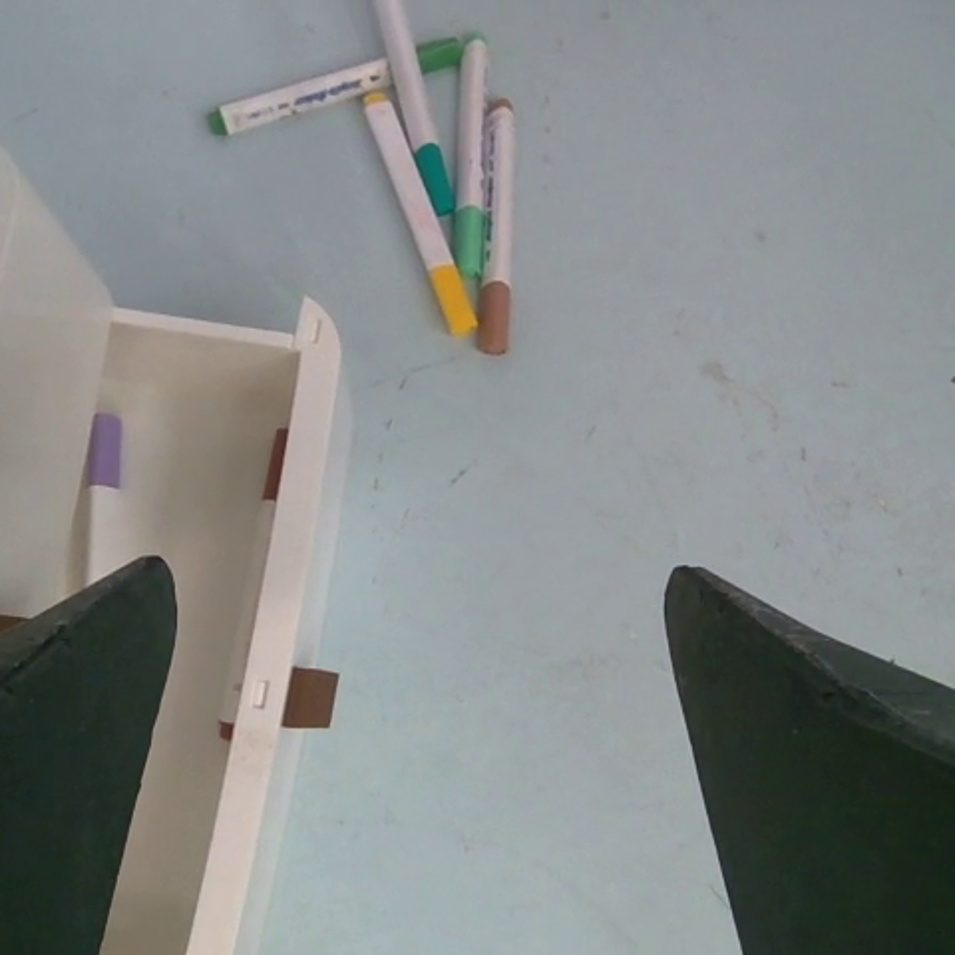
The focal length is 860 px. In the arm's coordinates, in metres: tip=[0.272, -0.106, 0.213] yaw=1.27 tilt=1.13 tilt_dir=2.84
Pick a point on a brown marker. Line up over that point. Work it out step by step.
Brown marker: at (498, 118)
Spot straight below the gripper: (414, 648)
Error right in the image ≈ 0.038 m
Error up in the image ≈ 0.239 m
Image right, in the arm's axes = (cos(yaw), sin(yaw)) = (cos(1.27), sin(1.27)) = (0.296, 0.955)
Image up, in the arm's axes = (-sin(yaw), cos(yaw)) = (-0.955, 0.296)
Move = error right × image right + error up × image up = 0.038 × (0.296, 0.955) + 0.239 × (-0.955, 0.296) = (-0.217, 0.107) m
Target = tip + move = (0.272, -0.106) + (-0.217, 0.107) = (0.055, 0.001) m
Distance to move = √((-0.217)² + 0.107²) = 0.242 m
Lined up to begin with (within 0.02 m)? 0.242 ≥ 0.02, so no
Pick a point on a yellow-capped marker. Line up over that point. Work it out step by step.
Yellow-capped marker: at (381, 118)
Spot straight below the gripper: (414, 648)
Error right in the image ≈ -0.016 m
Error up in the image ≈ 0.237 m
Image right, in the arm's axes = (cos(yaw), sin(yaw)) = (cos(1.27), sin(1.27)) = (0.296, 0.955)
Image up, in the arm's axes = (-sin(yaw), cos(yaw)) = (-0.955, 0.296)
Move = error right × image right + error up × image up = -0.016 × (0.296, 0.955) + 0.237 × (-0.955, 0.296) = (-0.231, 0.055) m
Target = tip + move = (0.272, -0.106) + (-0.231, 0.055) = (0.041, -0.051) m
Distance to move = √((-0.231)² + 0.055²) = 0.237 m
Lined up to begin with (within 0.02 m)? 0.237 ≥ 0.02, so no
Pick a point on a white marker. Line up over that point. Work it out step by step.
White marker: at (404, 48)
Spot straight below the gripper: (414, 648)
Error right in the image ≈ -0.005 m
Error up in the image ≈ 0.270 m
Image right, in the arm's axes = (cos(yaw), sin(yaw)) = (cos(1.27), sin(1.27)) = (0.296, 0.955)
Image up, in the arm's axes = (-sin(yaw), cos(yaw)) = (-0.955, 0.296)
Move = error right × image right + error up × image up = -0.005 × (0.296, 0.955) + 0.270 × (-0.955, 0.296) = (-0.259, 0.075) m
Target = tip + move = (0.272, -0.106) + (-0.259, 0.075) = (0.013, -0.031) m
Distance to move = √((-0.259)² + 0.075²) = 0.270 m
Lined up to begin with (within 0.02 m)? 0.270 ≥ 0.02, so no
